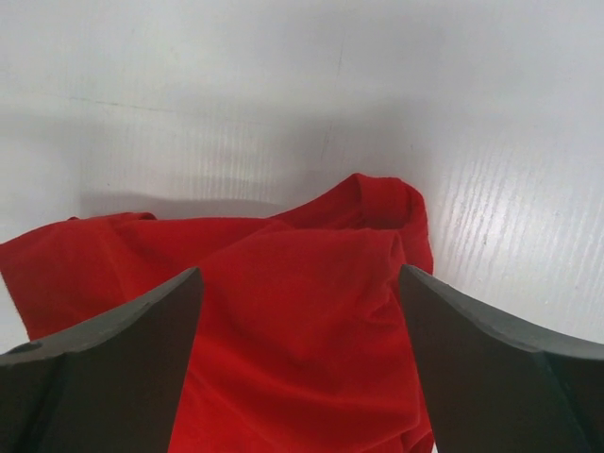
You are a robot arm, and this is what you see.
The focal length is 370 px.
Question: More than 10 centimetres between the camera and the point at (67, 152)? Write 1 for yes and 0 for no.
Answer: 1

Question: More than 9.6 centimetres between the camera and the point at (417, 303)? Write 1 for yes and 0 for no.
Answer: 1

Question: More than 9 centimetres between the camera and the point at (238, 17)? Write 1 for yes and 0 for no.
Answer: 1

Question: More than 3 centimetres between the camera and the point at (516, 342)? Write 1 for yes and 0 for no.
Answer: 1

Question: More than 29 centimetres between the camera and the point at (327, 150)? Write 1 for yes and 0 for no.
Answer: 0

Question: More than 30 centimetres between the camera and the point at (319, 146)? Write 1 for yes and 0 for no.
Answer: 0

